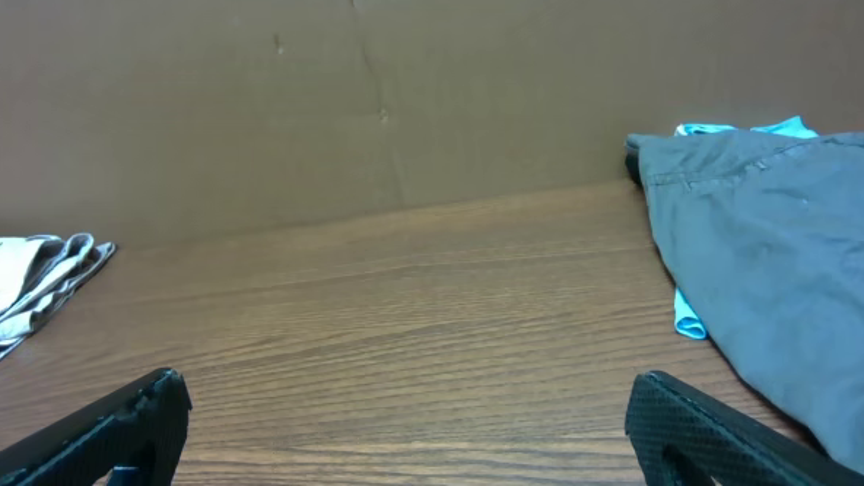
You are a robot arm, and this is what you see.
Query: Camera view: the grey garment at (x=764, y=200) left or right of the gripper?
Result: right
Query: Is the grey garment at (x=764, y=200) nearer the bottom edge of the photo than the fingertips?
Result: no
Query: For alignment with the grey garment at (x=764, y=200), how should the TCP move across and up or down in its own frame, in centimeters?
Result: 30.0 cm to the right, 7.8 cm down
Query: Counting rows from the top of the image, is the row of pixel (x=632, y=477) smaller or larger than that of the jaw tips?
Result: larger
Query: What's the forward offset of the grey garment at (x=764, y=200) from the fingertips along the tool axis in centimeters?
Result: about 29.9 cm
